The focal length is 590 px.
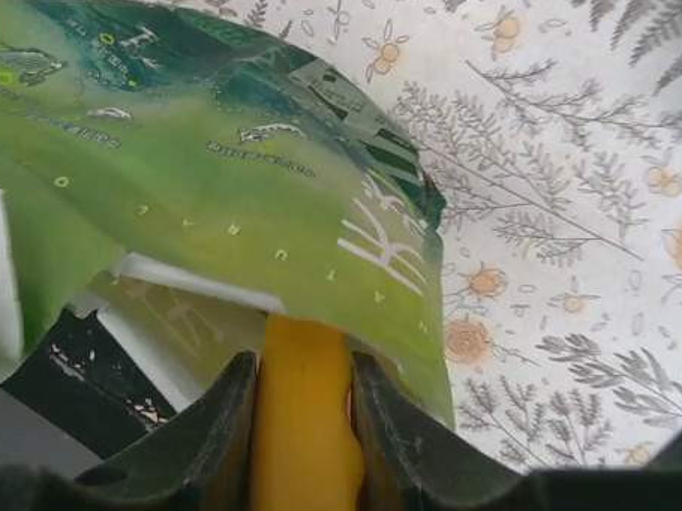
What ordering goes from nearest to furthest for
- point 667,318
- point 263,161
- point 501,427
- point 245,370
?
1. point 245,370
2. point 263,161
3. point 667,318
4. point 501,427

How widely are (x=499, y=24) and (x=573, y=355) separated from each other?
0.183m

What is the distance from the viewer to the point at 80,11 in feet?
0.775

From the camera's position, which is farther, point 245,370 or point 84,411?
point 84,411

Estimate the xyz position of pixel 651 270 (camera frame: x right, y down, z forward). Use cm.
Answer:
(16.3, 0.8, 31.7)

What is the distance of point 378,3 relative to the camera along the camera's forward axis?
32.1cm

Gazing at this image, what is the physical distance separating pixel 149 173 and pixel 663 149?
0.261 m

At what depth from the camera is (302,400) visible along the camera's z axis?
11.9 cm

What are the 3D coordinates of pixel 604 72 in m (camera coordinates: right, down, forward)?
(0.131, -0.090, 0.303)

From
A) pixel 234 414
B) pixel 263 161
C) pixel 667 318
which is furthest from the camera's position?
pixel 667 318

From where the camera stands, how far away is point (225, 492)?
0.081 m

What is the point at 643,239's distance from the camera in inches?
12.39

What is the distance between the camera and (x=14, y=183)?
119 millimetres

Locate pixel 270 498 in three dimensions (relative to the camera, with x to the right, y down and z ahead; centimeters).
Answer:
(-1.2, 4.1, 9.7)

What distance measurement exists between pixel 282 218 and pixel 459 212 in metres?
0.195

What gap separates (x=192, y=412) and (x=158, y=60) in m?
0.175

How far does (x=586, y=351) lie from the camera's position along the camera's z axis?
334mm

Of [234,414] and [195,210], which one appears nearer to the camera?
[234,414]

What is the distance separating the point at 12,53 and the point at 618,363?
1.068 feet

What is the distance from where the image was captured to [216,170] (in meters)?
0.163

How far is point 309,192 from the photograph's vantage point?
0.171m

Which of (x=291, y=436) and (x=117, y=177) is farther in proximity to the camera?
(x=117, y=177)

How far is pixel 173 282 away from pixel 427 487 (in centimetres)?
7.9
